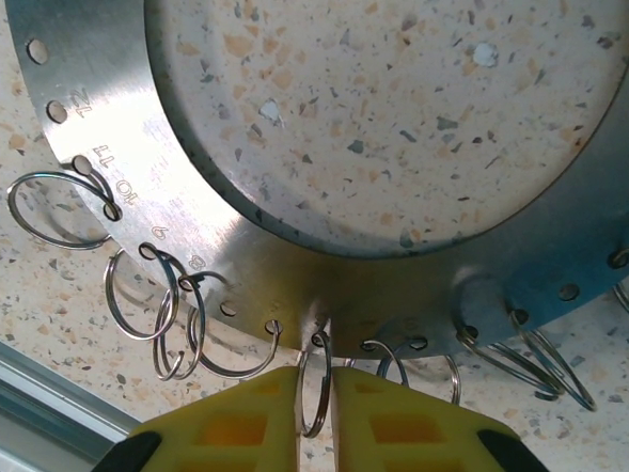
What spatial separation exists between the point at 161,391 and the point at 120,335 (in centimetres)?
2.0

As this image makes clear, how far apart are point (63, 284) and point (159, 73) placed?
0.06 meters

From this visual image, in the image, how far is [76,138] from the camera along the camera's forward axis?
8.9 centimetres

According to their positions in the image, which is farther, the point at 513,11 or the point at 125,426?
the point at 125,426

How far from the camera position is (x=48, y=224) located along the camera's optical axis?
0.10 m

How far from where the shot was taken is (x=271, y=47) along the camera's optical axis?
0.260 ft

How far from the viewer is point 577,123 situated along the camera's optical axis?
0.08 m

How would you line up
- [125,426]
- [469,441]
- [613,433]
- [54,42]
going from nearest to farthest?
[469,441], [54,42], [613,433], [125,426]

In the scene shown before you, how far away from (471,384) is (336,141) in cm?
6.9

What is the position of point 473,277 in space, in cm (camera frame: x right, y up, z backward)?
(3.5, -0.9, -9.1)

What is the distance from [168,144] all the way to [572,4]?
0.08 metres

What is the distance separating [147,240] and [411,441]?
2.76 inches

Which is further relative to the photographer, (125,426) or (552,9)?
(125,426)

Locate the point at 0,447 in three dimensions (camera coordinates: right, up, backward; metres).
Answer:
(-0.104, -0.070, -0.136)

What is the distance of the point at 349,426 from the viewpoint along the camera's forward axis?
0.216 feet

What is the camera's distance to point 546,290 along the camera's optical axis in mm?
90

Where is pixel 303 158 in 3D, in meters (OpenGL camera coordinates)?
(-0.002, 0.016, -0.087)

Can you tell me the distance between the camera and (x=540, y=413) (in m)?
0.10

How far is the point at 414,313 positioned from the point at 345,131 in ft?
0.14

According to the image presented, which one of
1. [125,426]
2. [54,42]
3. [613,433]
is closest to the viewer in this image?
[54,42]

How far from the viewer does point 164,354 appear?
109 millimetres

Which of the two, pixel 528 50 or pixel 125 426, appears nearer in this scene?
pixel 528 50

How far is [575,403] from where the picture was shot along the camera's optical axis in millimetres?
103
